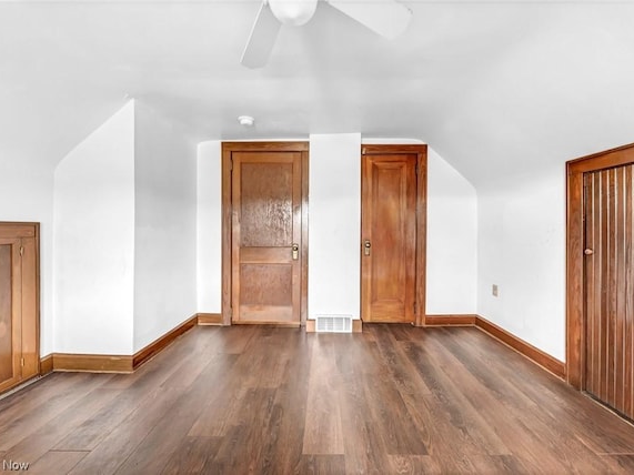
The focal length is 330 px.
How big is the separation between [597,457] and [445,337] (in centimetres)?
178

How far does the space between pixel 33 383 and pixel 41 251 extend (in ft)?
3.15

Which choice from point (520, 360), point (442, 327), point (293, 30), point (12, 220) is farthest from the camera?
point (442, 327)

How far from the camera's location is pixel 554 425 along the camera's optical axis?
187 centimetres

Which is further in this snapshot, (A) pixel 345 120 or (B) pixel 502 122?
(A) pixel 345 120

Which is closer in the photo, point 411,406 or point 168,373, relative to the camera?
point 411,406

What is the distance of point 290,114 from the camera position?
3.05 m

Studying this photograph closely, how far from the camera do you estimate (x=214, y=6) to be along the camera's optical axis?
64.8 inches

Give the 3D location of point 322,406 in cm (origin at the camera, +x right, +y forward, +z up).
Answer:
(4, 208, -106)

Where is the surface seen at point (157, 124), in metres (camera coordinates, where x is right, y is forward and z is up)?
(-1.43, 3.00, 1.01)

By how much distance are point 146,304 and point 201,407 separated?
3.81 feet

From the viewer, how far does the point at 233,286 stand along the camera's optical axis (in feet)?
12.8

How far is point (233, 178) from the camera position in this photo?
12.8 ft

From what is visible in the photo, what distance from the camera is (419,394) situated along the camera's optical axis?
2.22 m

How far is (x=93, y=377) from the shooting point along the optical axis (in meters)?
2.55

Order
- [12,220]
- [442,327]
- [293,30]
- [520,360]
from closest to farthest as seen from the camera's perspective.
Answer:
[293,30], [12,220], [520,360], [442,327]

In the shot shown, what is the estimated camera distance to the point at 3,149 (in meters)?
2.16

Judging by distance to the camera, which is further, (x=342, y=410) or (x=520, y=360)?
(x=520, y=360)

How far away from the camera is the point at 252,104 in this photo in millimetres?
2829

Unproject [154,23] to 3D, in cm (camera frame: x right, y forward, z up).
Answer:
(-86, 177, 113)

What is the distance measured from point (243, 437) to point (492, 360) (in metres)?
2.15

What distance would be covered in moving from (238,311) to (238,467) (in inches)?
95.0

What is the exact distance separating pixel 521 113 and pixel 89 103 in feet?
9.94
